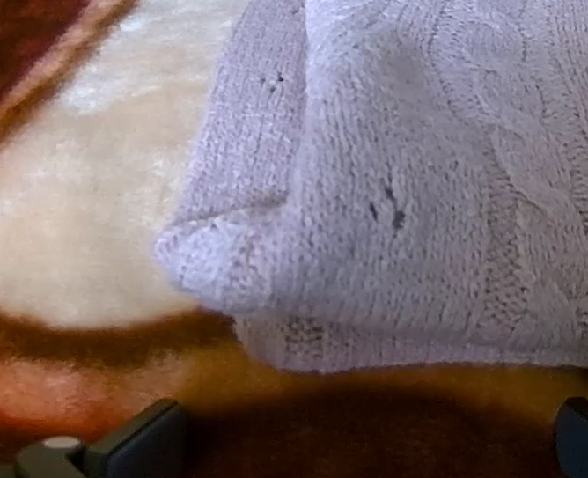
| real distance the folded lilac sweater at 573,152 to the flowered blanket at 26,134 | 189 millimetres |
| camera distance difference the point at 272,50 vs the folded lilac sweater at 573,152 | 42 millimetres |
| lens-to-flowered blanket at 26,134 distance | 231 millimetres |
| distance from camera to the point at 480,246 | 123 millimetres |
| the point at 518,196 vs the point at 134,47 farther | The point at 134,47 |
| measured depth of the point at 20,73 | 264 millimetres |
